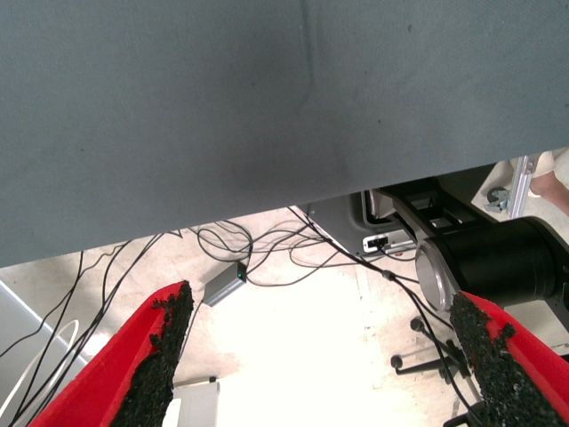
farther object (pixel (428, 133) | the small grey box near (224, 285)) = the small grey box near (224, 285)
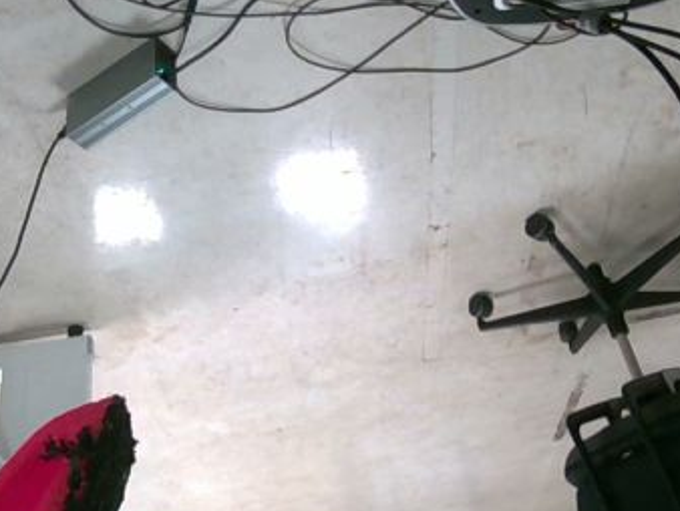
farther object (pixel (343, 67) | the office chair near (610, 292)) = the office chair near (610, 292)
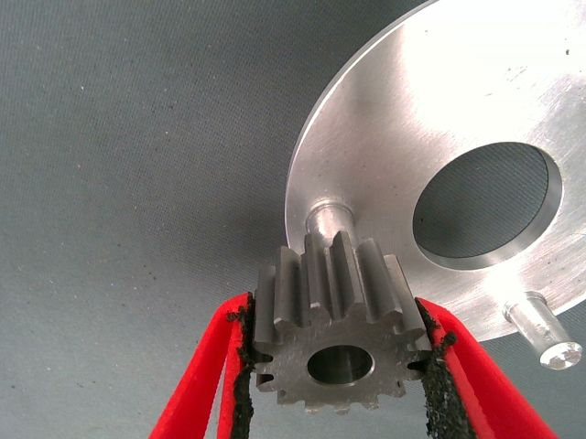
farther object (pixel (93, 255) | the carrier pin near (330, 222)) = pixel (93, 255)
